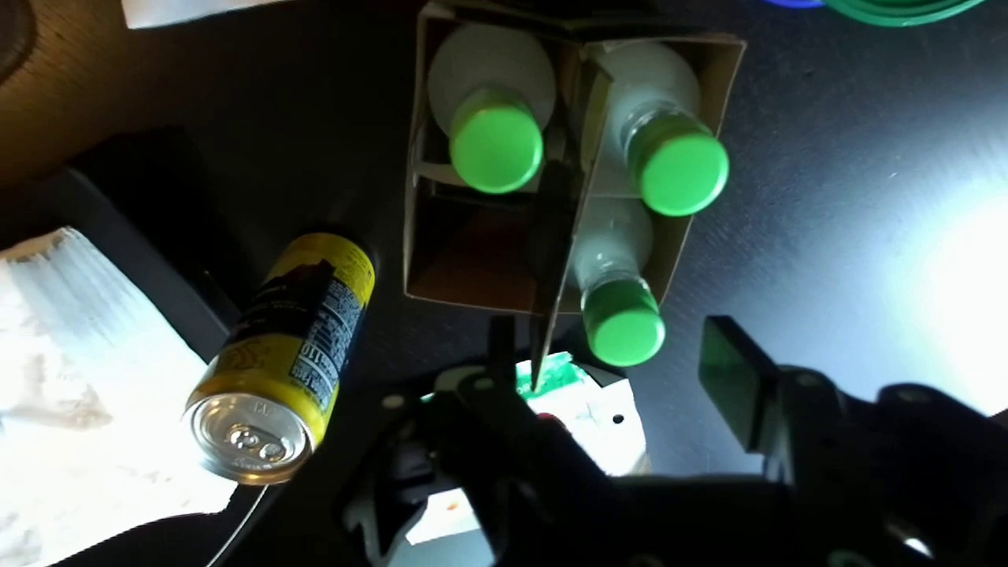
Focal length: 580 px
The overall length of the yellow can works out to 14.6 centimetres.
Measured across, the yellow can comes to 5.4 centimetres.
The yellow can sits 23.4 centimetres from the camera.
